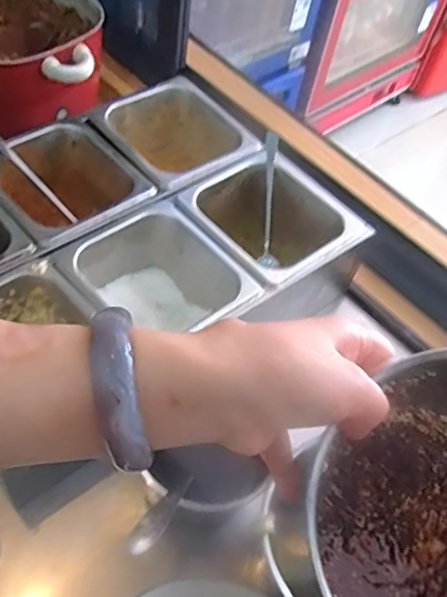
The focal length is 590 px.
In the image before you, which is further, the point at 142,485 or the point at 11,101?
the point at 11,101

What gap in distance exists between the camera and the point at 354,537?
0.351 meters

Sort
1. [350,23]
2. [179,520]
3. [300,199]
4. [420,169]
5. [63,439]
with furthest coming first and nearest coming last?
[420,169]
[350,23]
[300,199]
[179,520]
[63,439]

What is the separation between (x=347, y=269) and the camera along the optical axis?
0.757 m

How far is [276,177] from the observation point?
780 millimetres

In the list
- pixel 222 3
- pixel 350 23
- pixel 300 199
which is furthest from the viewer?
pixel 350 23

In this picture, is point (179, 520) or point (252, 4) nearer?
point (179, 520)

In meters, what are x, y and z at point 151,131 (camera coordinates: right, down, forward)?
(-0.104, -0.230, 0.877)

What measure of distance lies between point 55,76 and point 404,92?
7.325 feet

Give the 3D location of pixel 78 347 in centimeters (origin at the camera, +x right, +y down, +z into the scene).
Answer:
(-6.1, 2.1, 24.3)

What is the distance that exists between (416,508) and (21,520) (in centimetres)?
37.9

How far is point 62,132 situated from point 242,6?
1.282 meters

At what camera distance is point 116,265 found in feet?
2.260

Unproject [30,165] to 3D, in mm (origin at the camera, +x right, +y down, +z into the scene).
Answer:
(-246, -164, 766)

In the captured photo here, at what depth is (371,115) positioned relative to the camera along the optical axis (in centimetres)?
259.7

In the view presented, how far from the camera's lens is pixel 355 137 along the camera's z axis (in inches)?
98.60

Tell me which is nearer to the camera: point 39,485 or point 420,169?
point 39,485

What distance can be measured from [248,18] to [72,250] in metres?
1.502

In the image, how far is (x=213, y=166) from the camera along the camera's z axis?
2.533ft

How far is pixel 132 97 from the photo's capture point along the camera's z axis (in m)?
0.848

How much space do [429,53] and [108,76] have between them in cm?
192.6

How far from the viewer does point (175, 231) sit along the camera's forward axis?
0.705m

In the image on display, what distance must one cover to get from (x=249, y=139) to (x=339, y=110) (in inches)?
65.78
